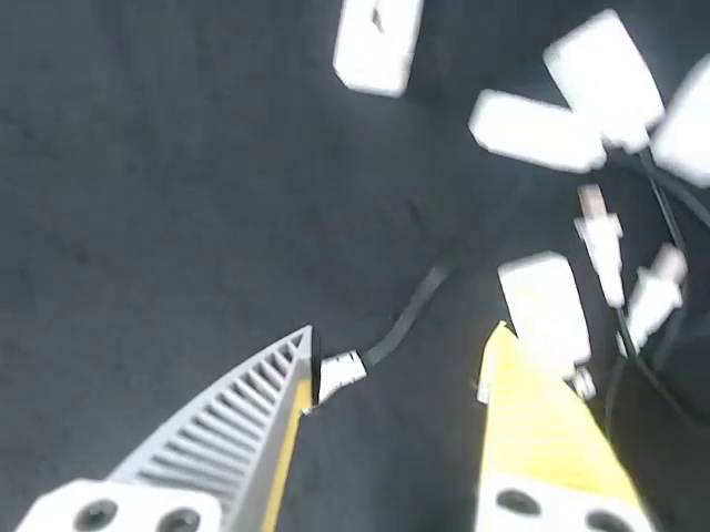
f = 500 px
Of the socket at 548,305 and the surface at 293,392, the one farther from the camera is the socket at 548,305.
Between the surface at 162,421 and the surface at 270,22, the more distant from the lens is the surface at 162,421.
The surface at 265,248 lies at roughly 262 mm from the camera.
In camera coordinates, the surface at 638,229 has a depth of 248 mm.
